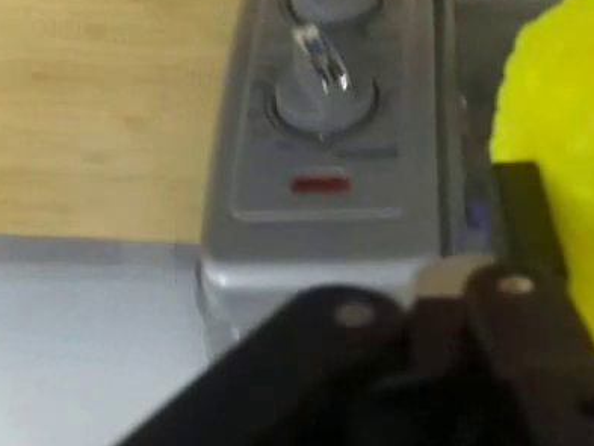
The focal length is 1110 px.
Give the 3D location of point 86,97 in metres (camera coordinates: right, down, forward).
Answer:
(-0.113, -0.069, 0.620)

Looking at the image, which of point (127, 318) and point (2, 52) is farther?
point (127, 318)

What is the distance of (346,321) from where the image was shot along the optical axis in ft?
0.39

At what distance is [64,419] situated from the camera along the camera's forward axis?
650 millimetres

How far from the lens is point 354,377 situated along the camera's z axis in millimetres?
113

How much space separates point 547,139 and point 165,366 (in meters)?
0.54

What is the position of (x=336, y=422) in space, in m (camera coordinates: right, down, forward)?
(0.004, 0.019, 0.112)

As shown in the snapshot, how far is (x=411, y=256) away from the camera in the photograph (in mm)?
350

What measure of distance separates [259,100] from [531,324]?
28.8 cm

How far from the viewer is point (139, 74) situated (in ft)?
1.99

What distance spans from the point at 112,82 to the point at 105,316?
15.9 cm

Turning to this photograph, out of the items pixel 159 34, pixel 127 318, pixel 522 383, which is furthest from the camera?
pixel 127 318

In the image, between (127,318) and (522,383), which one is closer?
(522,383)

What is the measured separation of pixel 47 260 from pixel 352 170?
0.40 meters

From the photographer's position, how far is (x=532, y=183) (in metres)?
0.15

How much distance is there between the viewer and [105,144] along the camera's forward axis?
638 mm

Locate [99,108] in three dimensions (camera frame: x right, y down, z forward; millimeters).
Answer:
(-107, -64, 624)

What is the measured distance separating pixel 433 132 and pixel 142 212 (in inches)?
12.51

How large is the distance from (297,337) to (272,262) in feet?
0.78

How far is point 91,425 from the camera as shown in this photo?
0.65 meters

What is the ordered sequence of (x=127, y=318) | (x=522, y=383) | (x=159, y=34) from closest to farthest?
(x=522, y=383)
(x=159, y=34)
(x=127, y=318)

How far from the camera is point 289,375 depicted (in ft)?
0.36
